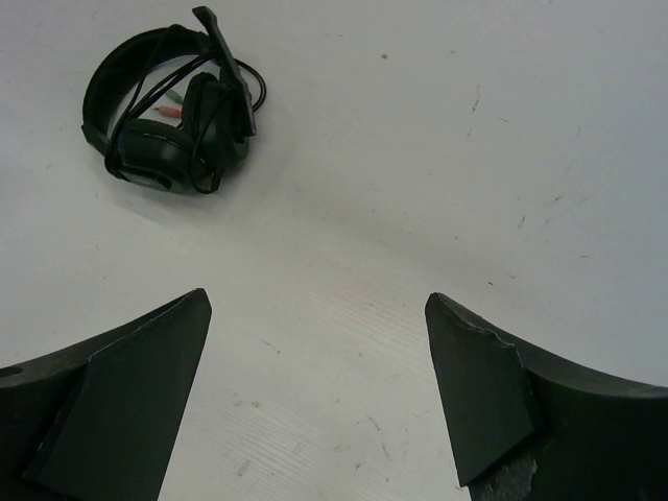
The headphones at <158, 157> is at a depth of 34.6 centimetres.
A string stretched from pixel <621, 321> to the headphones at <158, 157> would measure 42.9 centimetres.
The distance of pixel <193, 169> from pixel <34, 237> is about 19.5 centimetres.
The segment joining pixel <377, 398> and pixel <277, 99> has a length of 31.7 centimetres.
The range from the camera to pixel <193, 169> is 35.5 centimetres.
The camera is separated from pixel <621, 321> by 35.8 centimetres.
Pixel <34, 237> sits 40.7 centimetres from the camera.
